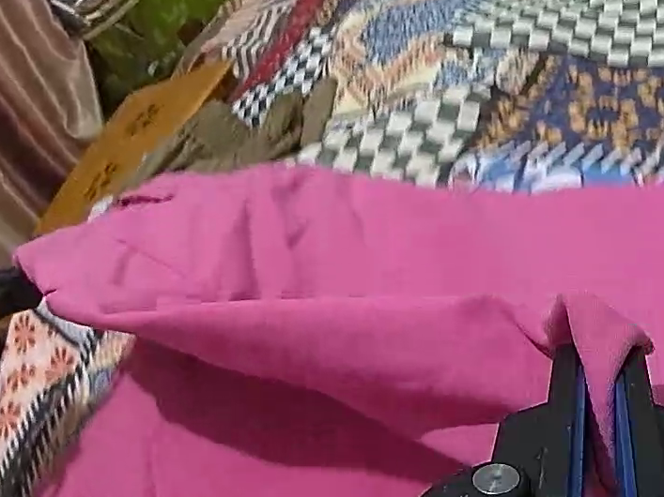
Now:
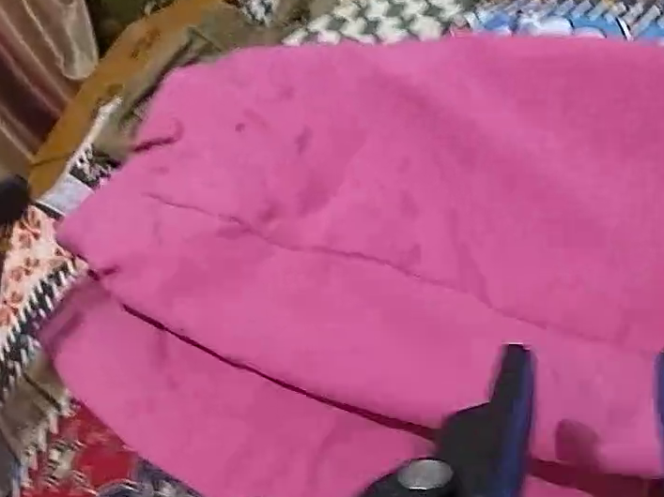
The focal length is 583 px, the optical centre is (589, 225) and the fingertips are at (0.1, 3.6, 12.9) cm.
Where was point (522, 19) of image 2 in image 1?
[527, 168]
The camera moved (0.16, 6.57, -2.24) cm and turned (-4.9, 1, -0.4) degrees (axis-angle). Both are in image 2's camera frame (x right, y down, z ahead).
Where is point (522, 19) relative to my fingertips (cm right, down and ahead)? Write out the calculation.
Match in image 1: (527, 168)
Lens distortion: too large to triangulate
Depth by eye ~ 33.1 cm
Right of the camera ~ -4.0 cm
Down from the camera ~ -12.3 cm
From the fingertips = (right, down, depth) - fingertips = (-4.0, -12.3, 33.1) - (0.1, 3.6, 12.9) = (-4.1, -15.9, 20.2) cm
If I closed now, would that point be between the fingertips? no
